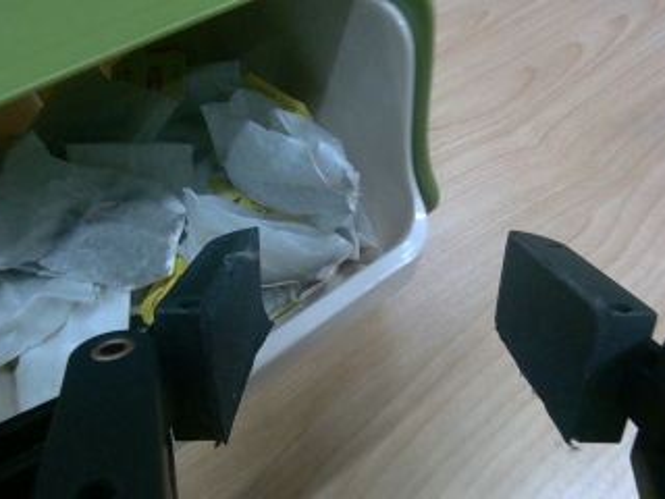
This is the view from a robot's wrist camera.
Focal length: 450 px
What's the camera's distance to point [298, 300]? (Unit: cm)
15.7 centimeters
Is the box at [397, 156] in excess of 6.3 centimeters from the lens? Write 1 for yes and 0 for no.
1
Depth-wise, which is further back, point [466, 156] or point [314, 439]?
point [466, 156]
